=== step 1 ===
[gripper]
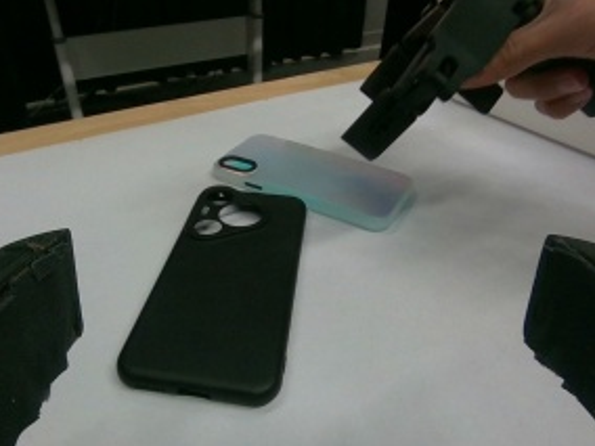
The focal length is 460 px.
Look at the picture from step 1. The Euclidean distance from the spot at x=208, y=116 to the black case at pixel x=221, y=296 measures 266 mm.
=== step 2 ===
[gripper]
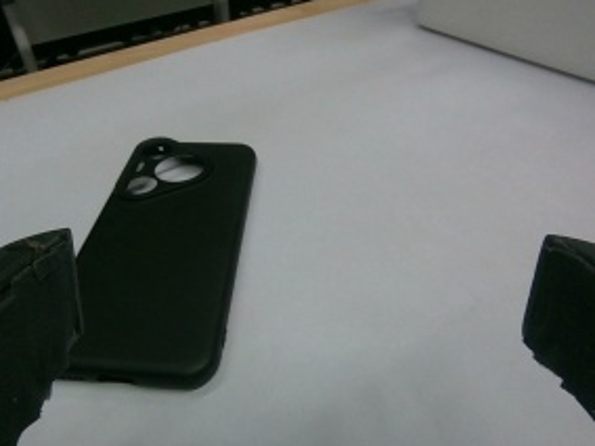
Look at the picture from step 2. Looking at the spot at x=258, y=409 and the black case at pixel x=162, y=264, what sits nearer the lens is the spot at x=258, y=409.
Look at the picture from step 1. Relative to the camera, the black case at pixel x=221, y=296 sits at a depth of 240 mm.
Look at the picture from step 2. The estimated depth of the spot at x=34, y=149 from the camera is 295 mm.
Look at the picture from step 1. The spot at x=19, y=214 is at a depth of 303 mm.
